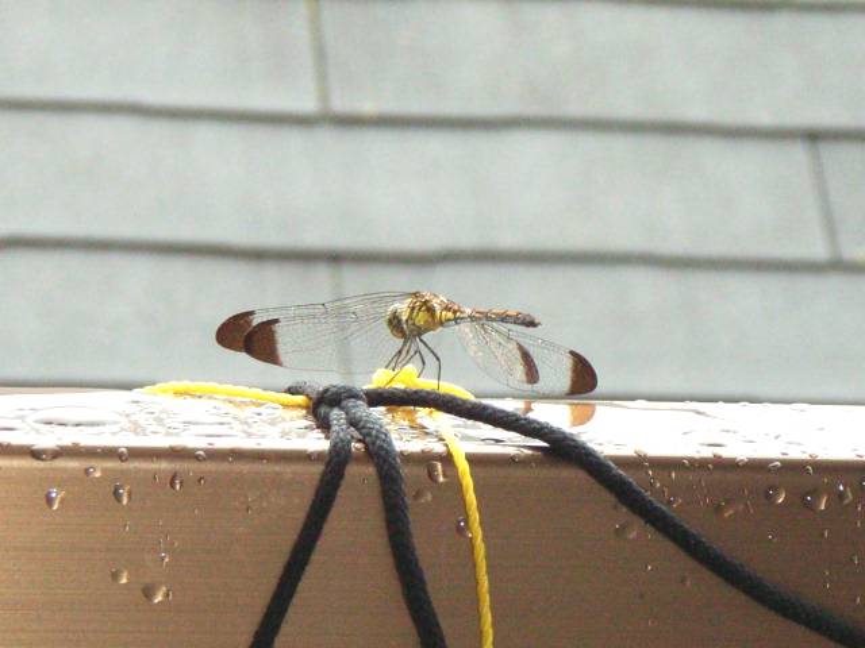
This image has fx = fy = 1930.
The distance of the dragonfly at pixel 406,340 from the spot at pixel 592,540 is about thirteen centimetres.
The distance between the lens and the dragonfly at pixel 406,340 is thirty-one centimetres.
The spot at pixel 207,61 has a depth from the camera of thirty-nine centimetres.
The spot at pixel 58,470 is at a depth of eighteen centimetres.
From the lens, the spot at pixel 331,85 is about thirty-nine centimetres away.
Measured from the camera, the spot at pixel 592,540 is eighteen centimetres away.
